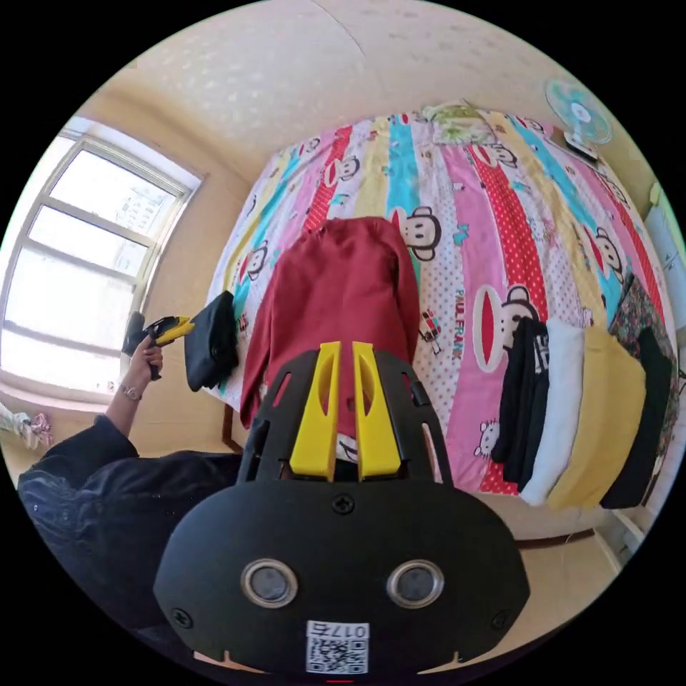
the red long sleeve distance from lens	0.491 m.
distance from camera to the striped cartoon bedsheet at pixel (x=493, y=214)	0.357 m.
